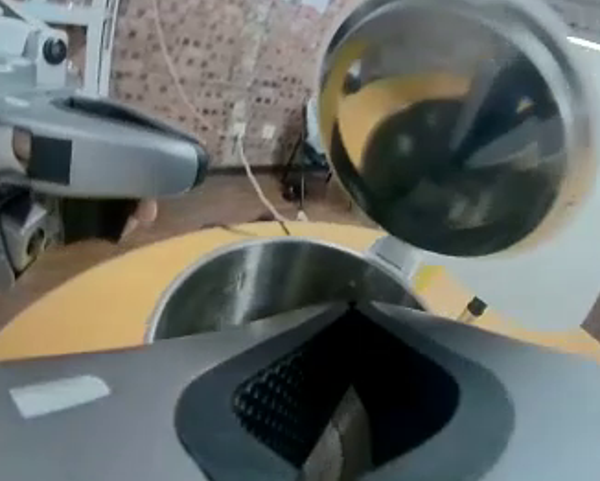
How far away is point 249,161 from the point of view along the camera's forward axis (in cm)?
223.5

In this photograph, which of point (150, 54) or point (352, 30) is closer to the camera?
point (352, 30)

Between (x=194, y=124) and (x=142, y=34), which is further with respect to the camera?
(x=194, y=124)

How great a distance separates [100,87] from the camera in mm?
1287

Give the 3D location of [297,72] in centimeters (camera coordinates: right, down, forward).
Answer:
(-6.2, -127.1, 190.2)

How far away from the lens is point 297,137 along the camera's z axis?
2296 millimetres

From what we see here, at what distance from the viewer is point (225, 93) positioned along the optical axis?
1.783 meters

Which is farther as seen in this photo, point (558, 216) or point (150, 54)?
point (150, 54)

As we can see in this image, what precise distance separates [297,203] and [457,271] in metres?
2.032

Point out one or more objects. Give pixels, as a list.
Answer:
- tea bag (326, 450)

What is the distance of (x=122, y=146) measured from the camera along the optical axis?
0.343 ft

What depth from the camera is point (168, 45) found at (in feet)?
4.623

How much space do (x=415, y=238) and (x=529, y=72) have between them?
9.5 centimetres

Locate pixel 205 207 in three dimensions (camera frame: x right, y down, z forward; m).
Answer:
(-0.636, -0.204, 1.870)

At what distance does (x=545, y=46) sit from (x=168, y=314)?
178 mm

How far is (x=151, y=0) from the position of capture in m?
1.187

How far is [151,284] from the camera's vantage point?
396 millimetres

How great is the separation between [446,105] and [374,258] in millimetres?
102
